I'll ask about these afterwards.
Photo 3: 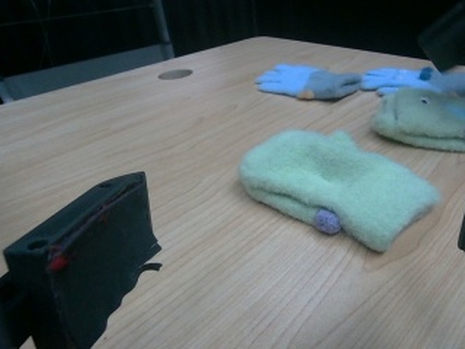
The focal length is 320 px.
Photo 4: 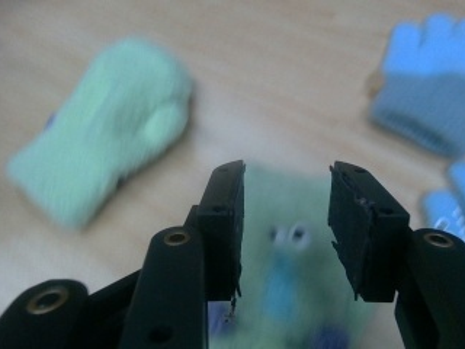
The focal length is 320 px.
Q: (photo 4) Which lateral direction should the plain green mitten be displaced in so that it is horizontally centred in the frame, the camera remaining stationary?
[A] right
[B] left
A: A
